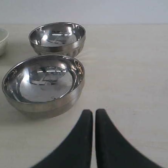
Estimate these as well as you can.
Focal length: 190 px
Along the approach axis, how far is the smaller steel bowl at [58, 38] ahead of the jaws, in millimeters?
392 millimeters
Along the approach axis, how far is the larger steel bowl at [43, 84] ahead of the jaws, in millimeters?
254 millimeters
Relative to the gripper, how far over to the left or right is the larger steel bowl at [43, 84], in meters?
left: 0.103 meters
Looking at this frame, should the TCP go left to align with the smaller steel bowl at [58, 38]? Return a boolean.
true
